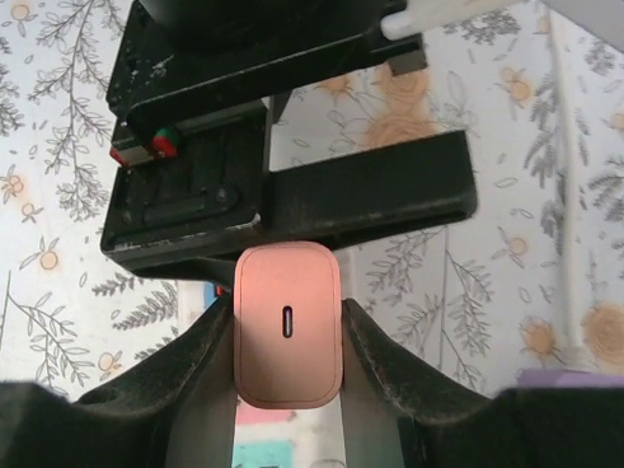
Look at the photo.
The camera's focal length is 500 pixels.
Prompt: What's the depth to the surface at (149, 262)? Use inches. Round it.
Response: Approximately 5in.

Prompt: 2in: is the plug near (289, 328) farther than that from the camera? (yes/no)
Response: Yes.

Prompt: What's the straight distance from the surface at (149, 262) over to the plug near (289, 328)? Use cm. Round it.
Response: Approximately 4cm.

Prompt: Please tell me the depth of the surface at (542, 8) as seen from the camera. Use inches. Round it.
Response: Approximately 12in.

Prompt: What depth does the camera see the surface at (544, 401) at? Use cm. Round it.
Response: Approximately 3cm.

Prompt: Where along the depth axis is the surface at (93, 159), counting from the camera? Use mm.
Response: Approximately 250mm.

